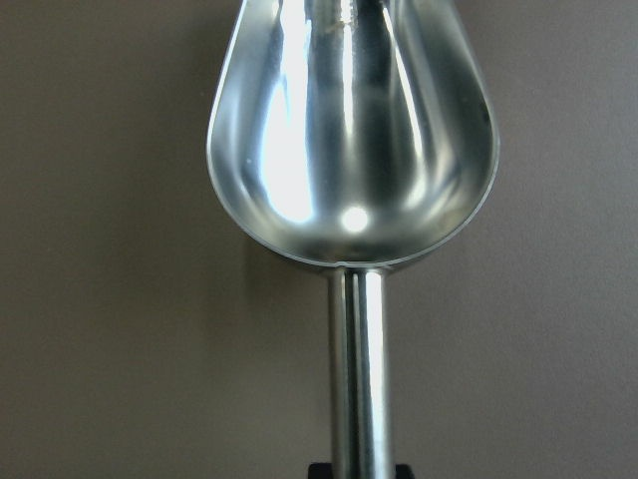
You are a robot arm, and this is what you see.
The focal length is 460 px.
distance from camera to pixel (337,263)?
approx. 111 millimeters
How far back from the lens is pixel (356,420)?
approx. 99 millimeters
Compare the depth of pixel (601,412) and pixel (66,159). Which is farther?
pixel (66,159)
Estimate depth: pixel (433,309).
approx. 197 millimeters
